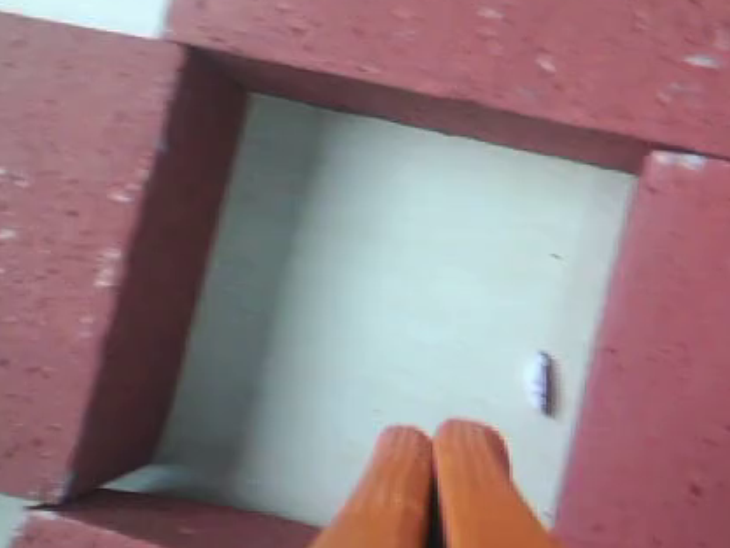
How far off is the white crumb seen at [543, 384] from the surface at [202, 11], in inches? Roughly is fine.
around 5in
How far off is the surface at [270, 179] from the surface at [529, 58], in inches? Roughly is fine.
around 4in
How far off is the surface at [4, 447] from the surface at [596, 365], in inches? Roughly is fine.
around 6in
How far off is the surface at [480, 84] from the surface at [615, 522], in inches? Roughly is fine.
around 4in
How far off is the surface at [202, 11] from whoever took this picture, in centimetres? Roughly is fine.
around 22cm
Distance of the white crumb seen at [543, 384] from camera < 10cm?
no
